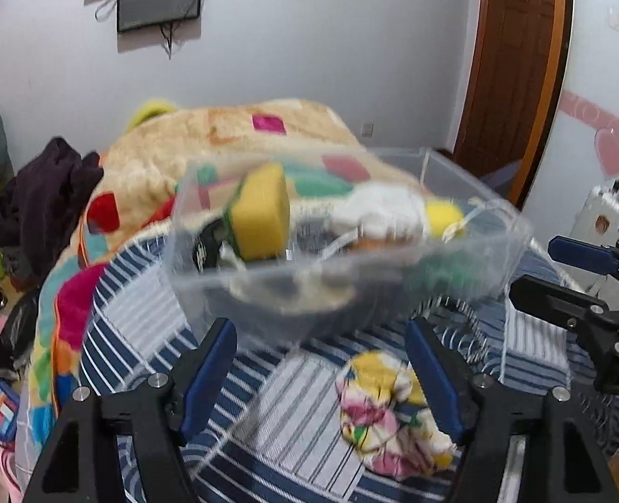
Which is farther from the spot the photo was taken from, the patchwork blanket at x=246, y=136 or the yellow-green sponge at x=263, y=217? The patchwork blanket
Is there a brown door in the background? Yes, there is.
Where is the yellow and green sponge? The sponge is in the clear plastic container.
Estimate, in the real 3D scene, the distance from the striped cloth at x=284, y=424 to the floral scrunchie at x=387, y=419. 5.7 cm
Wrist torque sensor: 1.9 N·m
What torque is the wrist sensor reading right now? 1.9 N·m
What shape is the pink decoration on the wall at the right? It is shaped like a heart.
